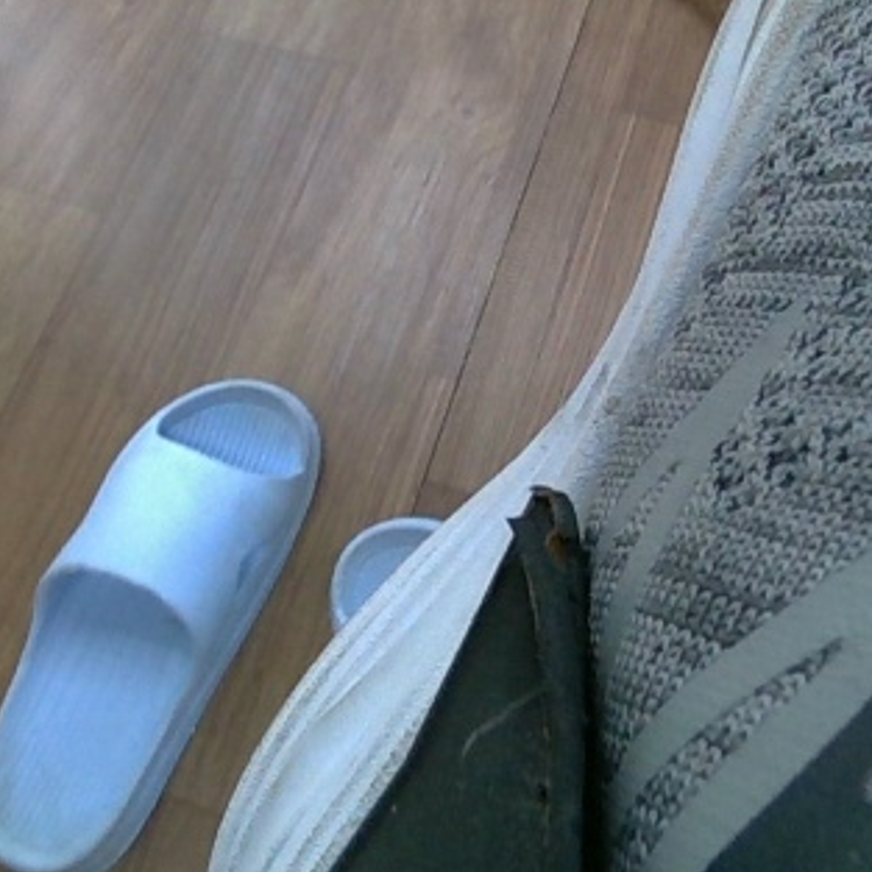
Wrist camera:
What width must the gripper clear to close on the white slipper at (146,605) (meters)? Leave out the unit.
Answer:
0.099
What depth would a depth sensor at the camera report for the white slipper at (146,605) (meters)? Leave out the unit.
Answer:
0.529
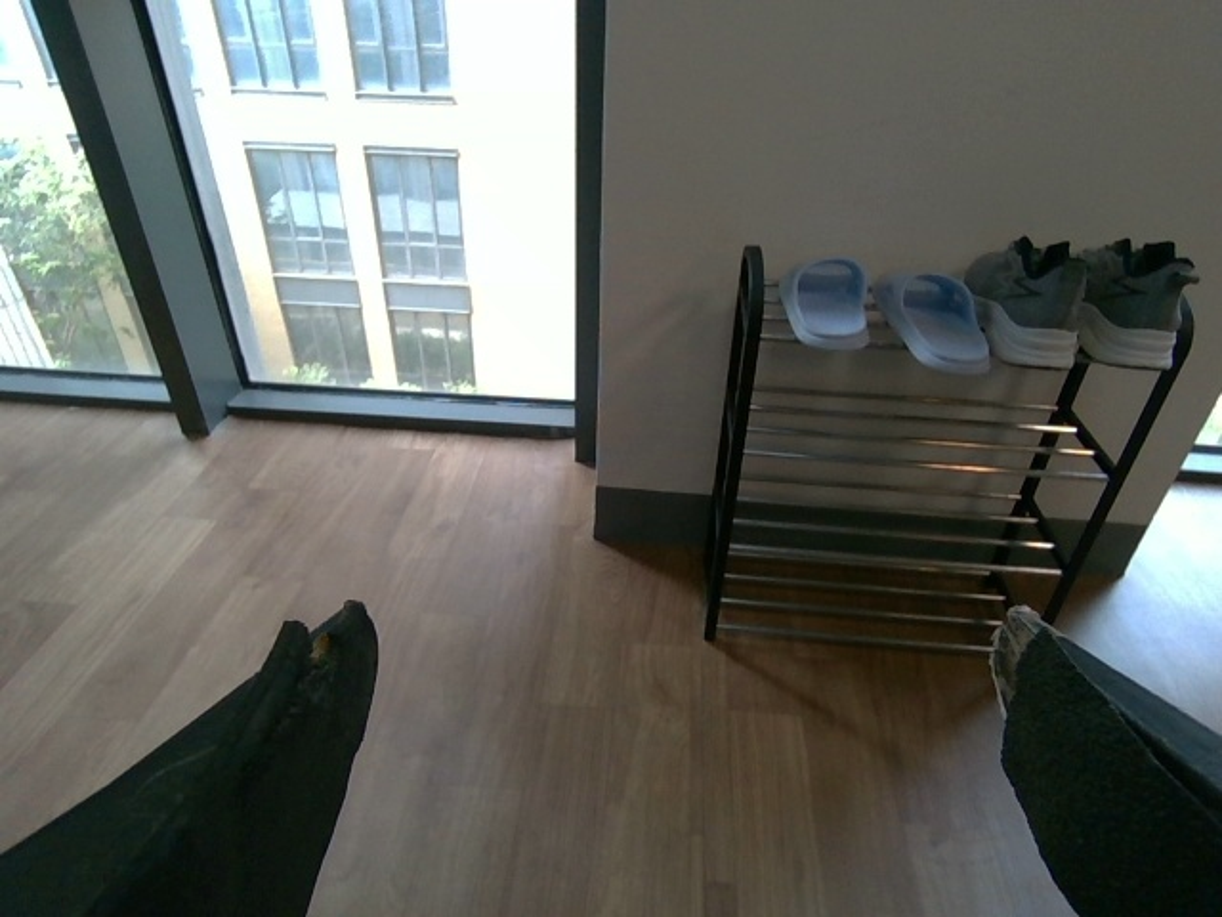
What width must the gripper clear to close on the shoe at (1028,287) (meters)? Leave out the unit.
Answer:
0.119
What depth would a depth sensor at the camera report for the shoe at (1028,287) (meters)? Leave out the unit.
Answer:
0.831
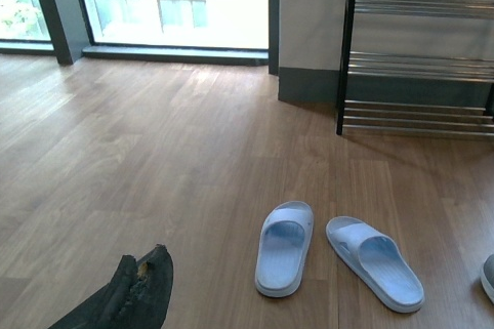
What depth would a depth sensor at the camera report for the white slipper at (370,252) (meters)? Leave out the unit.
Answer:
0.740
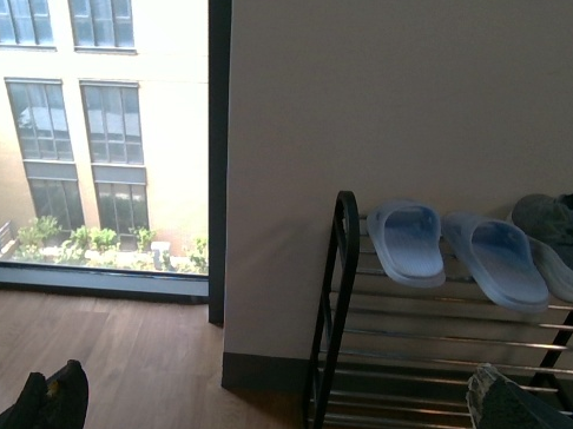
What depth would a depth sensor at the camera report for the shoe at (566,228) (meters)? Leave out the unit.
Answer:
0.643
